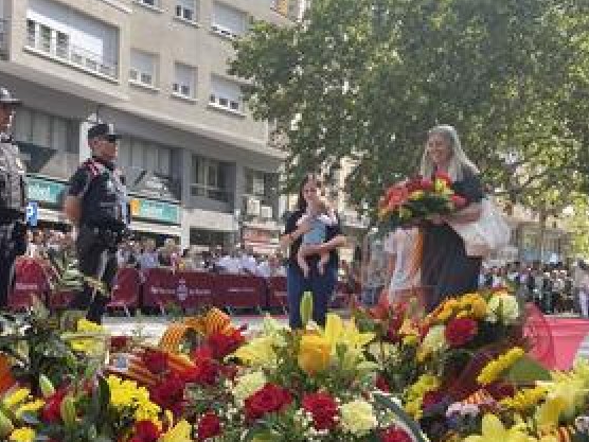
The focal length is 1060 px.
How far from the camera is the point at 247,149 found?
44778 millimetres

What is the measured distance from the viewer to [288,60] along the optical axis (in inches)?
1440

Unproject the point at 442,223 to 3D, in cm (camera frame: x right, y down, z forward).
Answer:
(94, 1, 679)

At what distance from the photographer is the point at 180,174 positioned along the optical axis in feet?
134

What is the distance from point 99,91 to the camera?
3452cm

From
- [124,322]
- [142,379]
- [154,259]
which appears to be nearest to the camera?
[142,379]

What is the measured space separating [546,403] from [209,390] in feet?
3.77

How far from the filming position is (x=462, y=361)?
4.39 m

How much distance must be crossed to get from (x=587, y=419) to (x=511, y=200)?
34.4 m

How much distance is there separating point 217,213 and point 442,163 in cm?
3655

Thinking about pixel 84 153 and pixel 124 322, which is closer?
pixel 124 322

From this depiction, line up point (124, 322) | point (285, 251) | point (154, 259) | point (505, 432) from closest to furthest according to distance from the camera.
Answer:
point (505, 432), point (285, 251), point (124, 322), point (154, 259)

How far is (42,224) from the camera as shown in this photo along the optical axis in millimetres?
33217

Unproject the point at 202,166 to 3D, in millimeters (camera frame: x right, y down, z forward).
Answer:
(-3701, -2177, 42752)

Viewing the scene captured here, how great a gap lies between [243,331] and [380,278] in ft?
13.5

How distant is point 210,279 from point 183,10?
1991 cm

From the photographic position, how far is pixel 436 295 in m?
6.75

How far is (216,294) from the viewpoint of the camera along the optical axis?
2310 cm

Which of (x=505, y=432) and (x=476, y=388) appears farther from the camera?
(x=476, y=388)

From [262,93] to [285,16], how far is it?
37.4 feet

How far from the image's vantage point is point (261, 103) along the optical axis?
37.3 m

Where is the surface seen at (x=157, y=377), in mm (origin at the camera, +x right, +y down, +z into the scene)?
(-516, 589, 3951)

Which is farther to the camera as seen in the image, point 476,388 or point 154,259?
point 154,259
